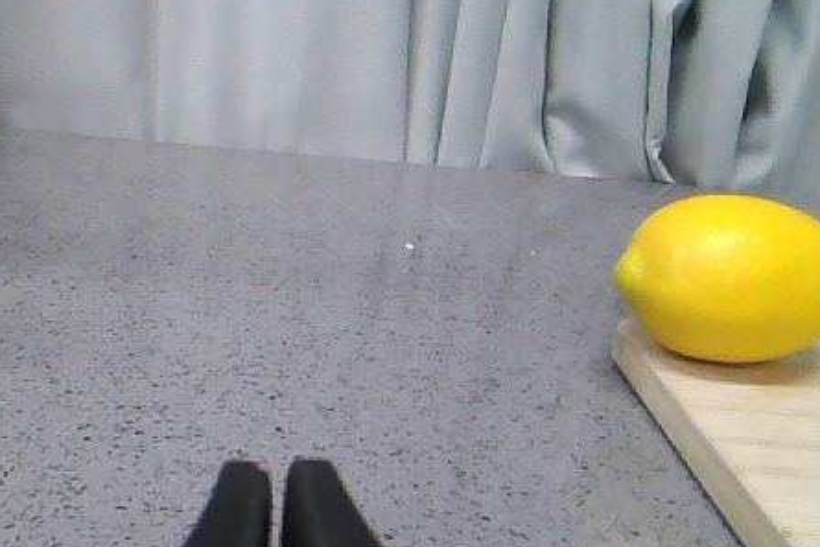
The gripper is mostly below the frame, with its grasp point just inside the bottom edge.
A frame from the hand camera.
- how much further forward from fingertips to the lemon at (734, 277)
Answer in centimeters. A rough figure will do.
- 21 centimeters.
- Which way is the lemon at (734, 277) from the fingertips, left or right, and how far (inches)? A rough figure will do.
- Right by 7 inches.
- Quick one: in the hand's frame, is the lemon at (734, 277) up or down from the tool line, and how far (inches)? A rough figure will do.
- Down by 2 inches.
